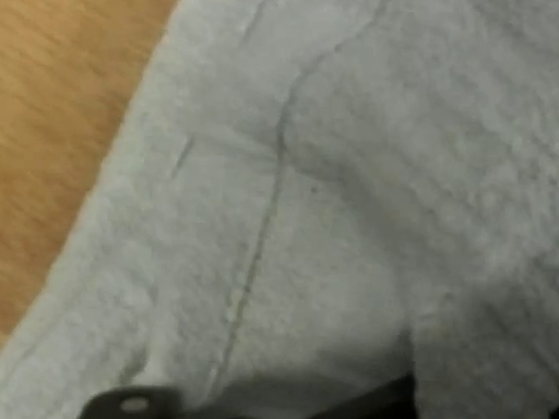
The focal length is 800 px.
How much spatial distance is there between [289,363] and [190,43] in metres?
0.06

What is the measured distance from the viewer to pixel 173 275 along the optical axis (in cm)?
15.5

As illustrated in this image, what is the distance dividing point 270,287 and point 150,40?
0.05m

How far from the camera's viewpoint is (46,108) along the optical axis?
16.1cm

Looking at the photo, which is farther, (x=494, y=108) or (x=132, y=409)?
(x=494, y=108)

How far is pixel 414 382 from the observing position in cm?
13.7

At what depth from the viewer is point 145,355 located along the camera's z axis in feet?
0.51

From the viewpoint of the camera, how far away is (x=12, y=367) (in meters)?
0.16

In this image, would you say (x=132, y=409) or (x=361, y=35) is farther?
(x=361, y=35)

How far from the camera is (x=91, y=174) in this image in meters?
0.16

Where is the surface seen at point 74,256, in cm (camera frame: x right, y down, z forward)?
(-4.0, 0.9, 15.8)

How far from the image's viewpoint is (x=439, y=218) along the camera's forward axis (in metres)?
0.15

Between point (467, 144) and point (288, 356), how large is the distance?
5.2 centimetres

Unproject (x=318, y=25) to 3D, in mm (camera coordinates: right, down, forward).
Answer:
(7, -35, 155)

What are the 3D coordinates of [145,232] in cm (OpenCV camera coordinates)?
(-2.6, 0.5, 15.7)

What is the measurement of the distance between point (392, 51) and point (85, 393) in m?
0.09

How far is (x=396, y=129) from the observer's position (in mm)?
150

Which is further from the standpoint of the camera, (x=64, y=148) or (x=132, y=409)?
(x=64, y=148)

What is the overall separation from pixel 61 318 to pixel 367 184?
0.07 metres

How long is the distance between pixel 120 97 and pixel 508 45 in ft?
0.25

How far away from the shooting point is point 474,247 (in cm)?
14.5
